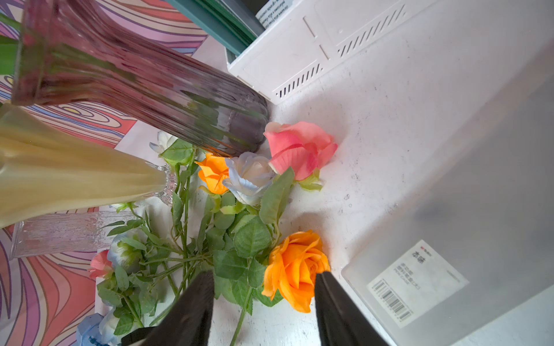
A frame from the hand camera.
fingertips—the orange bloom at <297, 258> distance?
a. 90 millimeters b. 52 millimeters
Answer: a. 90 millimeters
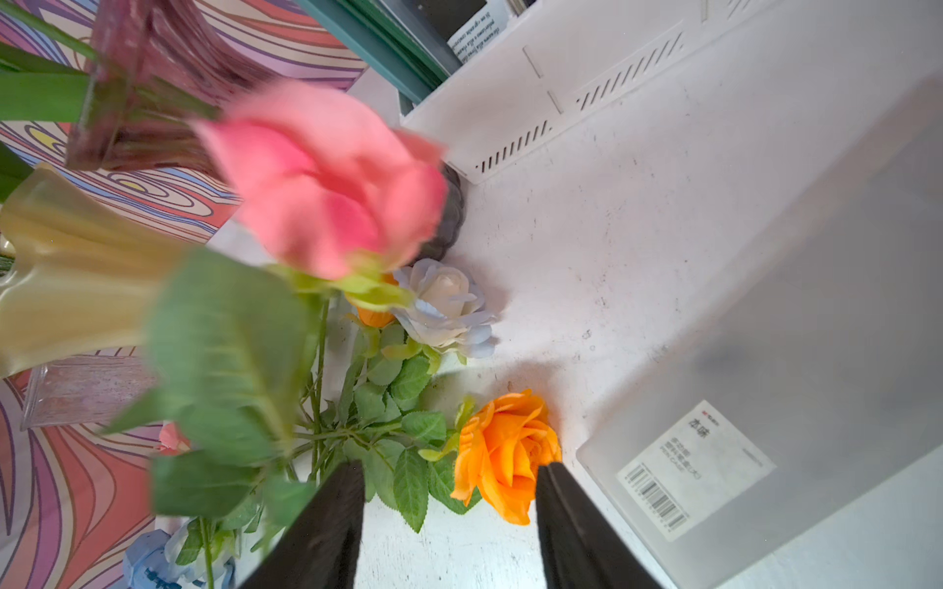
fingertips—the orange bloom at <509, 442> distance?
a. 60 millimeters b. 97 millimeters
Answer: b. 97 millimeters
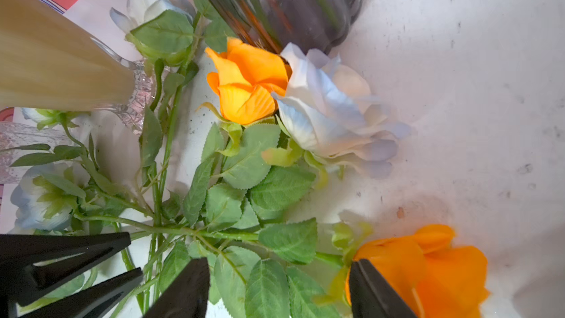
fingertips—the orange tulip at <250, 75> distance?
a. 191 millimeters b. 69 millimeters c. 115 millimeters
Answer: c. 115 millimeters
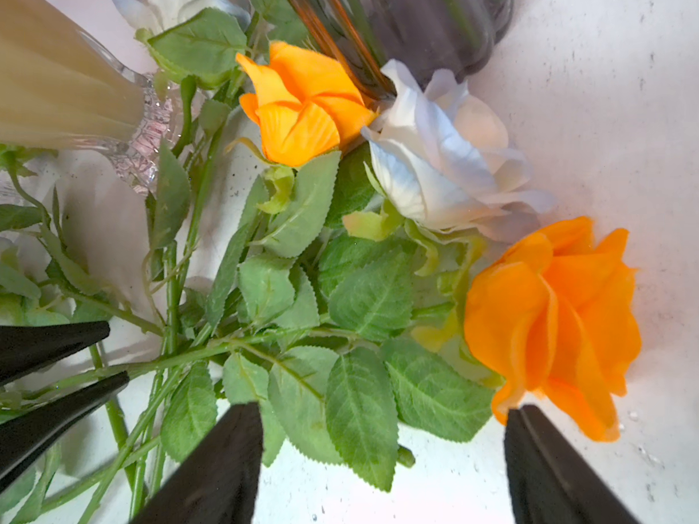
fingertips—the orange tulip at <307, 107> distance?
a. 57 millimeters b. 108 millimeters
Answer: b. 108 millimeters
